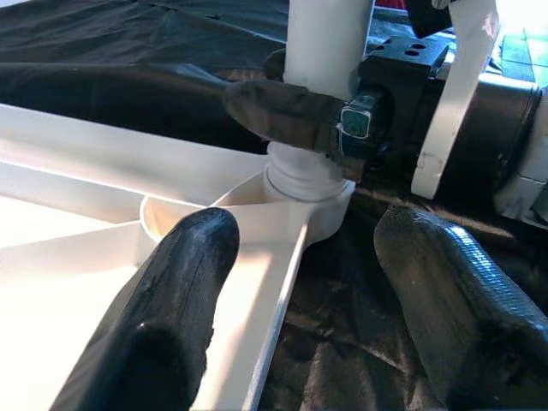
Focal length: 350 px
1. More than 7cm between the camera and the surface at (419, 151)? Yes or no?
Yes
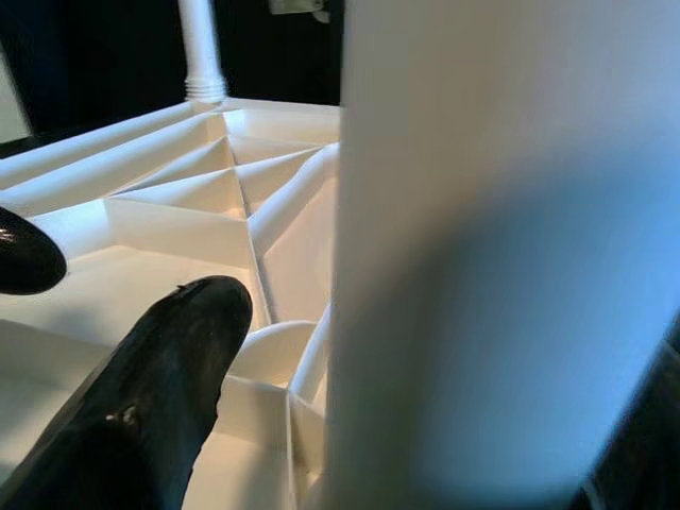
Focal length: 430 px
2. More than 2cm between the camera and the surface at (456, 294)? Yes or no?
Yes
